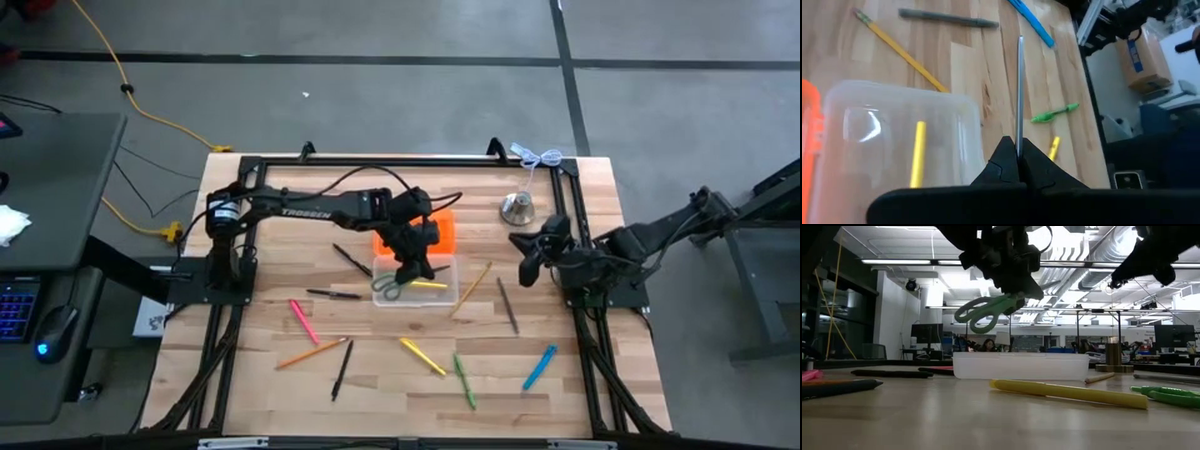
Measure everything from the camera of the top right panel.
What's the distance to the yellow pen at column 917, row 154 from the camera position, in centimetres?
Estimated at 20.0 centimetres.

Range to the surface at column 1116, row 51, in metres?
It's 2.986 metres away.

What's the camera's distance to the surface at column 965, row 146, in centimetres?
Maybe 24.1 centimetres.

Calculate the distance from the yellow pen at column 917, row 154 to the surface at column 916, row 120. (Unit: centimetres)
Roughly 3.8 centimetres.

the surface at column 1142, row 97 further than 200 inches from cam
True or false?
False

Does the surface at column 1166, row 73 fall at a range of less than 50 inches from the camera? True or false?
False

